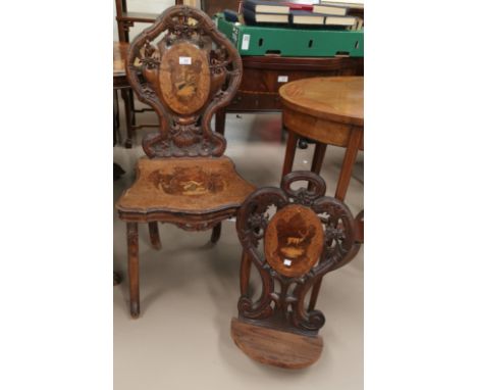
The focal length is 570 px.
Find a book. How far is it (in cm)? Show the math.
Position in the image: (264, 17)
Opposite edges: (244, 16), (287, 19)
Size in the image = √((287 - 244)² + (19 - 16)²) = 43 px
Actual size ≈ 16.3 cm
Depth = focal length · actual size / size in the image = 570 · 16.3 / 43 = 216.1 cm
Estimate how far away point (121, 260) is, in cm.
187.0
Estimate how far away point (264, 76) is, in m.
2.378
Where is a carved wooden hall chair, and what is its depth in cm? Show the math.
Position in the image: (183, 132)
Opposite edges: (138, 315), (193, 9)
Size in the image = √((193 - 138)² + (315 - 9)²) = 311 px
Actual size ≈ 91.1 cm
Depth = focal length · actual size / size in the image = 570 · 91.1 / 311 = 167.0 cm
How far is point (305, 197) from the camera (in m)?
1.420
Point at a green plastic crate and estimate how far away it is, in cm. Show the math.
Position in the image: (292, 40)
Opposite edges: (218, 29), (363, 47)
Size in the image = √((363 - 218)² + (47 - 29)²) = 146 px
Actual size ≈ 57.2 cm
Depth = focal length · actual size / size in the image = 570 · 57.2 / 146 = 223.3 cm
